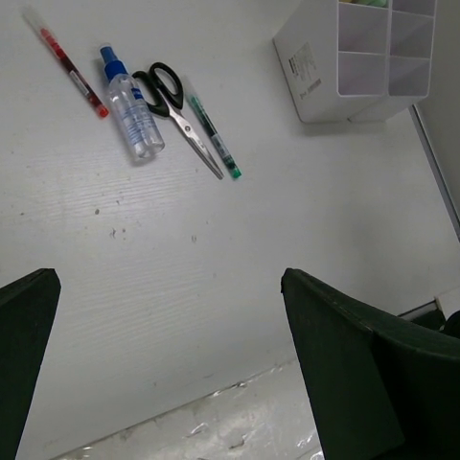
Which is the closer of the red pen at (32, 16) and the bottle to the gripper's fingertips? The bottle.
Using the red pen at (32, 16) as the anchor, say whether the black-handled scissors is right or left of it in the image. Right.
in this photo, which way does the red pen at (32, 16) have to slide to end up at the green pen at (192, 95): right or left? Right.
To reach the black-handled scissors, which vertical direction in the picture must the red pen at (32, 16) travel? Down.
